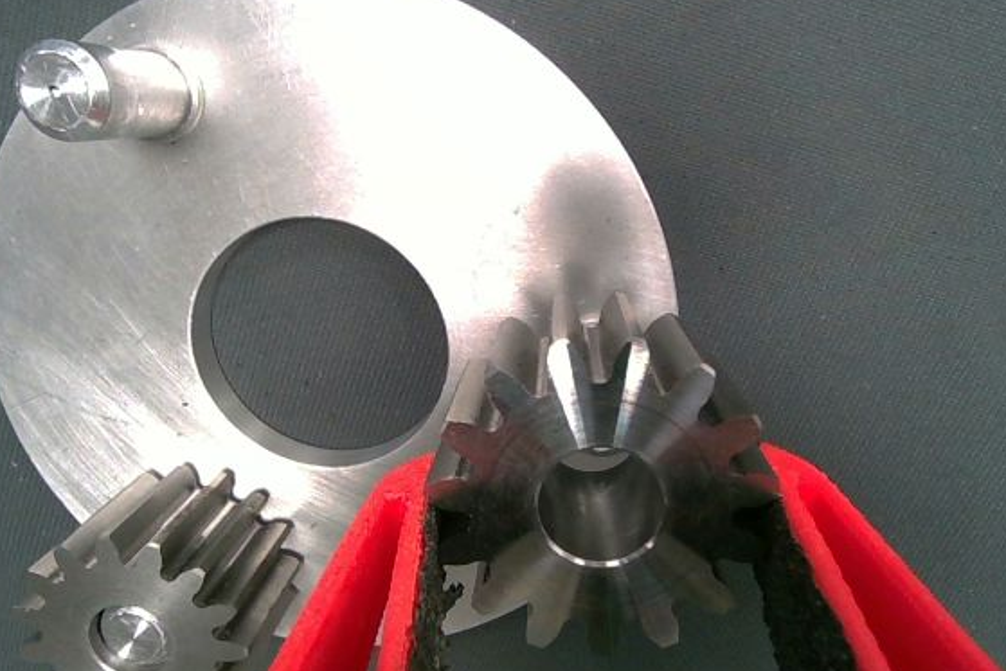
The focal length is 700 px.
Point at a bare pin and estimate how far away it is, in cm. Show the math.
Position in the image: (87, 96)
Edge pixels: (17, 90), (200, 90)
Span in the image = 200 − 17 = 183 px
Real span ≈ 2.9 cm
Depth = focal length × real span / span in the image = 700 × 2.9 / 183 = 11.1 cm
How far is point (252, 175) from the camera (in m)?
0.13
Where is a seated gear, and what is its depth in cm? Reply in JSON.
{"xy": [150, 625], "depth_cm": 12.3}
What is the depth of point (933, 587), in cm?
14.5
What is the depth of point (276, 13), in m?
0.12
